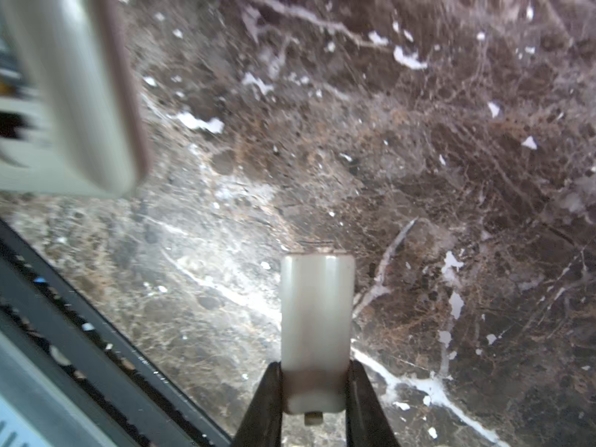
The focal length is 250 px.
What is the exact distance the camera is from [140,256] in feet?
0.57

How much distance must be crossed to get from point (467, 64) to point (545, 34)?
45mm

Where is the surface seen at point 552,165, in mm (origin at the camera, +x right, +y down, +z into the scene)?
(150, -32, 141)

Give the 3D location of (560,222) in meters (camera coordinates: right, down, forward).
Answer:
(0.155, -0.001, 0.140)

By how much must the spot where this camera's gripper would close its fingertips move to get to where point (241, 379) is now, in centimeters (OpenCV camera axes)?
(-4.1, 4.3, 7.3)

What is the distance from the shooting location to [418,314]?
0.15 metres

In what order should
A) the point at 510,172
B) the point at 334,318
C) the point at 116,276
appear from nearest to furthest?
the point at 334,318 < the point at 510,172 < the point at 116,276

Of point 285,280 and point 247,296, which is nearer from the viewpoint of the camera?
point 285,280

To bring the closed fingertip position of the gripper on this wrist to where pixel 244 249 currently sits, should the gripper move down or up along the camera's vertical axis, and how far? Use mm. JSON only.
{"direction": "up", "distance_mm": 37}

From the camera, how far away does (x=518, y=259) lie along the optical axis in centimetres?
14.3

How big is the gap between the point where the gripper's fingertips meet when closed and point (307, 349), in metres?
0.02

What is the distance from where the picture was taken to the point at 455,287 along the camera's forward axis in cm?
14.8

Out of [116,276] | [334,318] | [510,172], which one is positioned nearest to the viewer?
[334,318]

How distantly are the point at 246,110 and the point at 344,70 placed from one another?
0.217ft

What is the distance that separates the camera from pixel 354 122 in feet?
0.51

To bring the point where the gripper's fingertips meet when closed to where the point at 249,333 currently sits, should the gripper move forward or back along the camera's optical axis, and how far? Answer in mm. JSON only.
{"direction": "forward", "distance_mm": 72}

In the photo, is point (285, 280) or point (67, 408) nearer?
point (285, 280)

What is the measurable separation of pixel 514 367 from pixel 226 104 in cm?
23.6

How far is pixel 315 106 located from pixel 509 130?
0.382 ft

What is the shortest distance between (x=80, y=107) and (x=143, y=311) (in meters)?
0.15

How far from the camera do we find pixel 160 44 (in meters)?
0.17

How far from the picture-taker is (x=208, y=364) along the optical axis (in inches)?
6.64

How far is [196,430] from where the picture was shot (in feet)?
0.56

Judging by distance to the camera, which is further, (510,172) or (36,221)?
(36,221)

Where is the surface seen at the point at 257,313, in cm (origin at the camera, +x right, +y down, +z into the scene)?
(-2.6, 5.5, 16.4)

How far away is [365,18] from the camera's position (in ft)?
0.51

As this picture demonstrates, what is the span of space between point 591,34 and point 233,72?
0.21 metres
